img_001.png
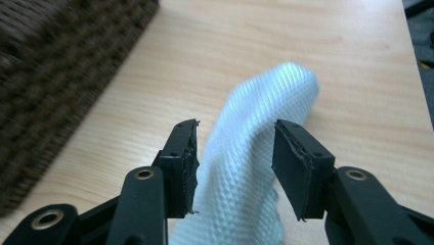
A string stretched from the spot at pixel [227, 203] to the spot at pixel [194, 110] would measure 0.104 m.
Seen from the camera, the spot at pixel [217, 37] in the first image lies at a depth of 0.233 m.
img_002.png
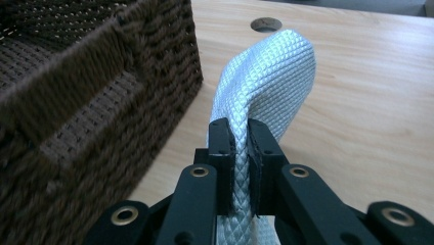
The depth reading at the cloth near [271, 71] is 0.111 m.
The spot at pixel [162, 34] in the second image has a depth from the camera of 0.179 m.
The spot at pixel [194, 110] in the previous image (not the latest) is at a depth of 0.185 m.
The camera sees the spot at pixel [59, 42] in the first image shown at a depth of 0.155 m.
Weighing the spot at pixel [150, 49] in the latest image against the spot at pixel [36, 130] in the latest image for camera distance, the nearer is the spot at pixel [36, 130] in the latest image.
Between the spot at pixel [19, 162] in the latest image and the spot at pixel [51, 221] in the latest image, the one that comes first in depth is the spot at pixel [19, 162] in the latest image.
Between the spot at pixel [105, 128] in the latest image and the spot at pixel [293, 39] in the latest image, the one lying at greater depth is the spot at pixel [105, 128] in the latest image.
